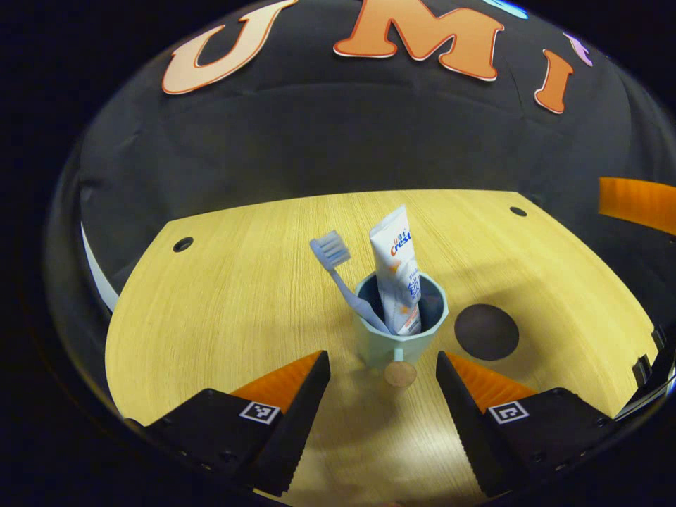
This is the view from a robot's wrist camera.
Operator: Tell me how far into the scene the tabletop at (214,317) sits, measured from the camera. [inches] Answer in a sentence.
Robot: It's 11.7 inches away.
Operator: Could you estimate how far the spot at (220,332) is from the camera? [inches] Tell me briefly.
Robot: About 10.8 inches.
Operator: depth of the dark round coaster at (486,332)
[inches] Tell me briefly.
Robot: Around 9.0 inches.
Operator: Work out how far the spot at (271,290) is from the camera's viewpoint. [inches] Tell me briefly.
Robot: 13.3 inches, roughly.
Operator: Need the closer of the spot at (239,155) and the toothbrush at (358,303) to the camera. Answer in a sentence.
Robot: The toothbrush at (358,303) is closest.
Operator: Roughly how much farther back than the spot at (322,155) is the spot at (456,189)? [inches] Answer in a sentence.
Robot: Depth difference is 3.9 inches.
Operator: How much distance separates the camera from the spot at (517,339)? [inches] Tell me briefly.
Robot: 8.2 inches, roughly.
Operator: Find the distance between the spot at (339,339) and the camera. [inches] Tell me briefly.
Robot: Approximately 10.4 inches.
